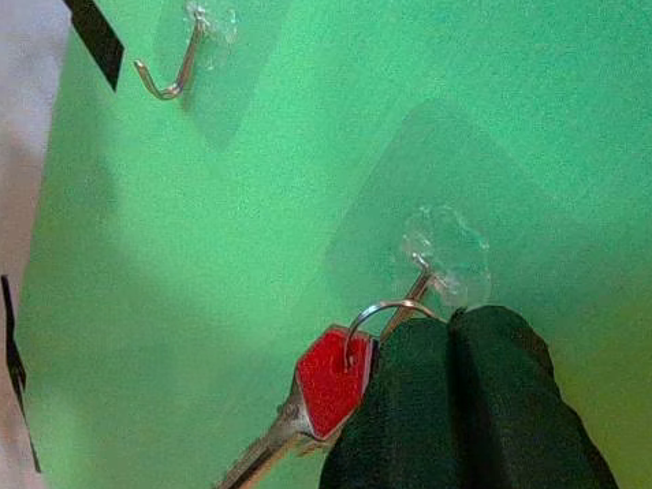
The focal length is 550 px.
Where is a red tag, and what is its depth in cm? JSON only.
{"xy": [334, 389], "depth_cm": 9.8}
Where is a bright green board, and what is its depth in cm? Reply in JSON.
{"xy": [628, 120], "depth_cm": 8.7}
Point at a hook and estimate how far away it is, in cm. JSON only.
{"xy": [185, 73], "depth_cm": 15.9}
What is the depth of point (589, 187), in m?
0.09
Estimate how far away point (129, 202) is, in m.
0.20
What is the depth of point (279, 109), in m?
0.14
